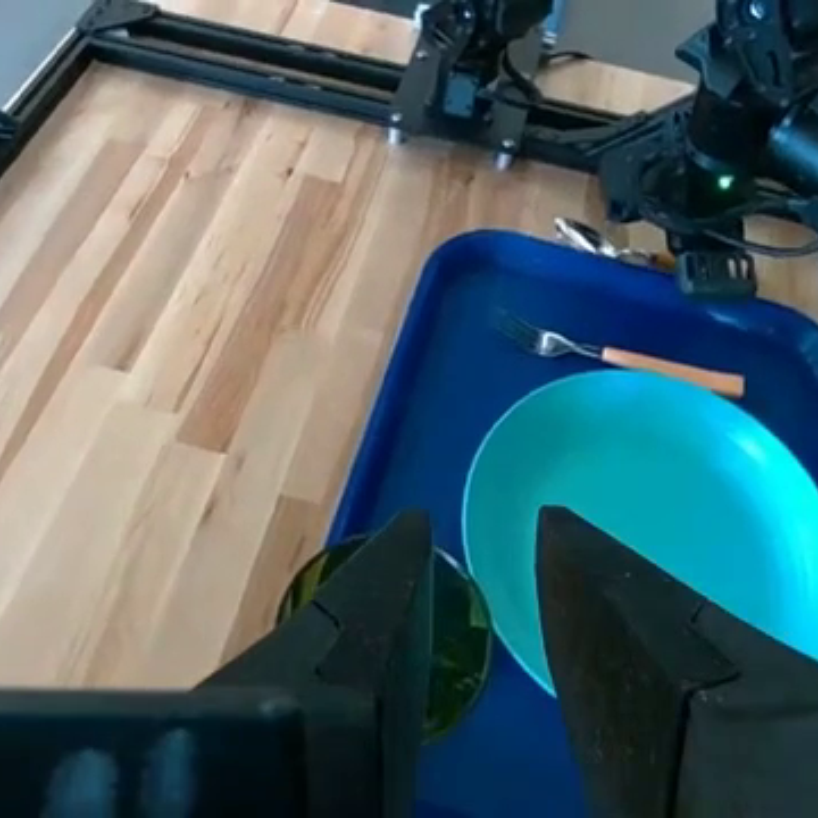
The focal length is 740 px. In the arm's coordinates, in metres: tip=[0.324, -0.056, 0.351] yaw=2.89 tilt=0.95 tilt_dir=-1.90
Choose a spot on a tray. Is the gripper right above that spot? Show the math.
Tray: at (498, 771)
Going straight down, the gripper lands at: (379, 816)
Gap right in the picture: about 0.068 m
Gap up in the picture: about 0.025 m
Picture right, in the arm's axes = (cos(yaw), sin(yaw)) = (cos(2.89), sin(2.89)) = (-0.969, 0.249)
Picture up, in the arm's axes = (-sin(yaw), cos(yaw)) = (-0.249, -0.969)
Move = gap right * picture right + gap up * picture up = 0.068 * (-0.969, 0.249) + 0.025 * (-0.249, -0.969) = (-0.072, -0.007) m
Goal = tip + move = (0.324, -0.056) + (-0.072, -0.007) = (0.252, -0.063) m
Length of the move = sqrt((-0.072)^2 + (-0.007)^2) = 0.072 m
Lined up (within 0.02 m)? 0.072 >= 0.02, so no
